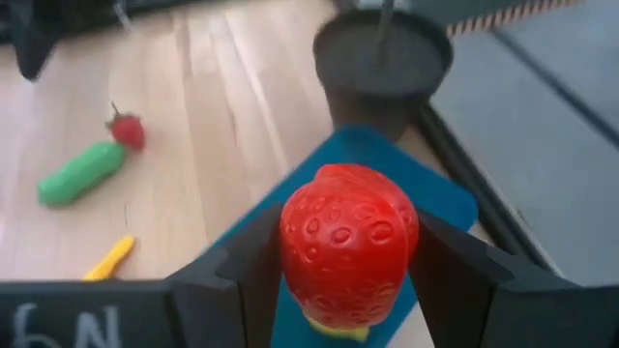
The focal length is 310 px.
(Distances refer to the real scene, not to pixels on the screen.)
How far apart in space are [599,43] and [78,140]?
2.591 m

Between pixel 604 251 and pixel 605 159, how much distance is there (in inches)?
19.12

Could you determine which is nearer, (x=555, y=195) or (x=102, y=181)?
(x=102, y=181)

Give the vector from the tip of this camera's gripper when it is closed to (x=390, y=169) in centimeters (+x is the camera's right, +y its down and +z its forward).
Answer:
(6.0, -2.2, 16.1)

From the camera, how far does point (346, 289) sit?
0.079 m

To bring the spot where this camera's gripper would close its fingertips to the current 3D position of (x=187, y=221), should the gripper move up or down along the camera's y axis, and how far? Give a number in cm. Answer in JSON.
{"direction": "down", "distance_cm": 2.8}

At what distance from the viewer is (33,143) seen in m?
0.364

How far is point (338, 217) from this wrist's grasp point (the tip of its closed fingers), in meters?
0.030

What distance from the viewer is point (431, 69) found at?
27.7 centimetres

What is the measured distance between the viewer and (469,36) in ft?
6.321

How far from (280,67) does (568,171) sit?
5.136 feet

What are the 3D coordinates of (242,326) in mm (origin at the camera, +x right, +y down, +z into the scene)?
(-14, 32, 65)

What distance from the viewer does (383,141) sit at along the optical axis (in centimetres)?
26.6

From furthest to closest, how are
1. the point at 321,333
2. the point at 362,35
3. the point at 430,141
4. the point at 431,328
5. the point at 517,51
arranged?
the point at 517,51
the point at 430,141
the point at 362,35
the point at 321,333
the point at 431,328

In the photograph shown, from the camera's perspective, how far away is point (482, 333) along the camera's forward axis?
0.200 feet

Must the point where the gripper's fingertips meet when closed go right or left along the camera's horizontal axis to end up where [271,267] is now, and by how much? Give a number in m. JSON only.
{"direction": "left", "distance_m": 0.021}

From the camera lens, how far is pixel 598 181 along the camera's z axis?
54.05 inches

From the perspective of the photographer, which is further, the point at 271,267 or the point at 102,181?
the point at 102,181

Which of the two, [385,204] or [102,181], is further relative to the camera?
[102,181]

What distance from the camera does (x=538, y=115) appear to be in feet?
5.175

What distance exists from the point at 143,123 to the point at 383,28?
289 mm

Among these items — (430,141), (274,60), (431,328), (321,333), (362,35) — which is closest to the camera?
(431,328)

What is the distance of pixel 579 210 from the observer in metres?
1.305

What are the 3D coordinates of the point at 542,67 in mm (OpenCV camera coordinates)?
(1323, -604, 1762)

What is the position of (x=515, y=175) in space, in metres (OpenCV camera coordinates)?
(0.931, 0.007, 1.399)

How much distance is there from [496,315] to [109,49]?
1.797 feet

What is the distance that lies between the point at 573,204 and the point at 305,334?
5.111ft
